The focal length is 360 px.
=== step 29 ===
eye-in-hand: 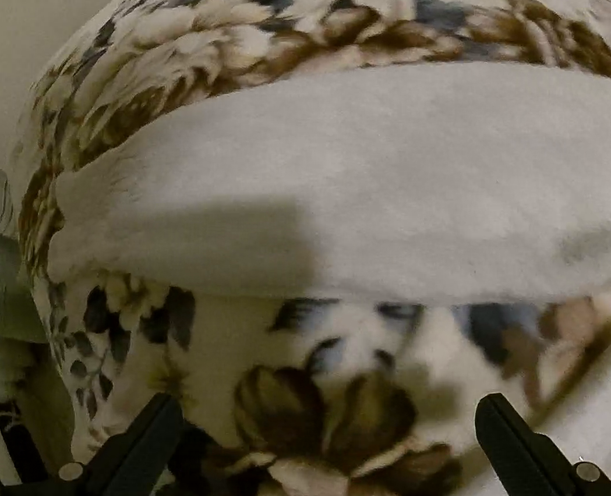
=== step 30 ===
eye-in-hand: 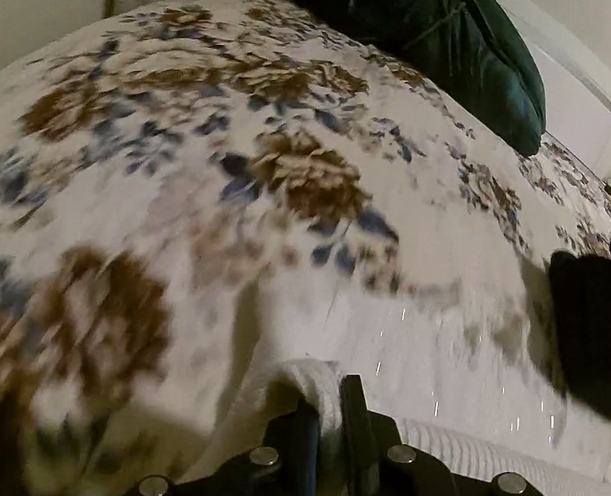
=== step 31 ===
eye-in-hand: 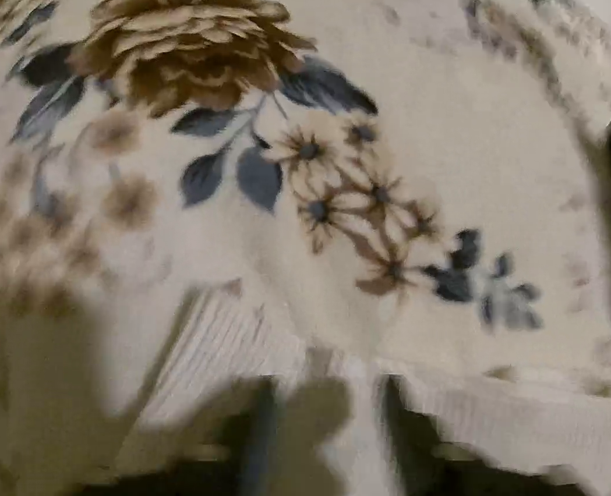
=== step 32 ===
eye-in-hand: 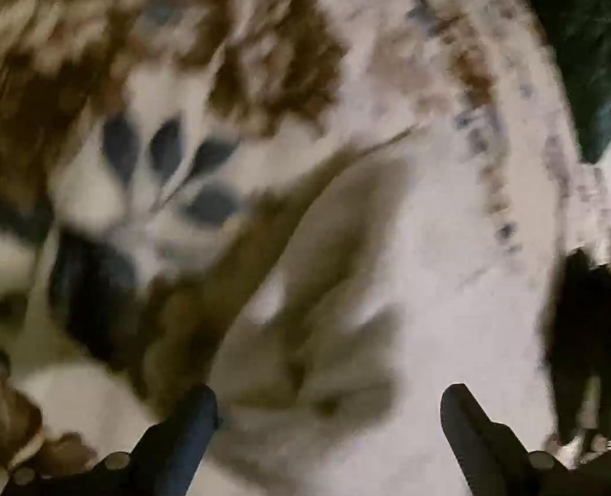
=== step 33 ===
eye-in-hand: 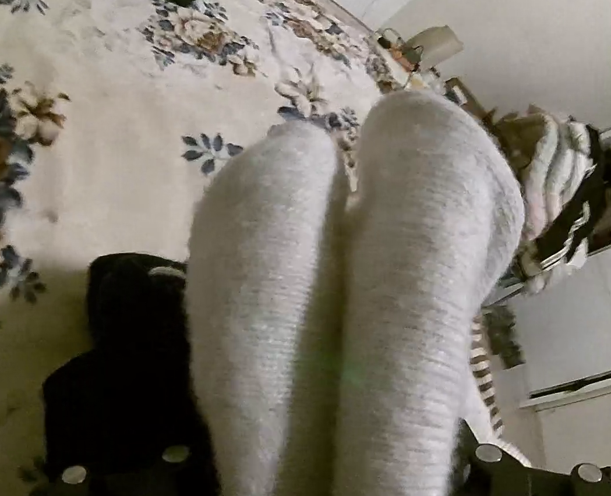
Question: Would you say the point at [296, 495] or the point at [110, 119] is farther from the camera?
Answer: The point at [110, 119]

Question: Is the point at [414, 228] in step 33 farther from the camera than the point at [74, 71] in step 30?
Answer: No

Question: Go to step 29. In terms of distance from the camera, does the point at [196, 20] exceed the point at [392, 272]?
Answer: Yes

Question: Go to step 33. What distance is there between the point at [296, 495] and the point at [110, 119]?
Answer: 0.368 meters

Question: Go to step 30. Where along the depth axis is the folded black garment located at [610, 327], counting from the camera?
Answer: 0.333 meters

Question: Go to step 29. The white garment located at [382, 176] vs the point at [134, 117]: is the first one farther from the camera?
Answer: No

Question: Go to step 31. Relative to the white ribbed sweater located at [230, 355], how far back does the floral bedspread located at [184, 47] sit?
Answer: 0.058 meters

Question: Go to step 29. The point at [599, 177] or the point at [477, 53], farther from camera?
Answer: The point at [477, 53]

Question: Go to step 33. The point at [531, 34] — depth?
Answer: 1.183 meters

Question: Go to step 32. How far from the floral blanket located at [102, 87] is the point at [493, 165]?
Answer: 0.379 meters

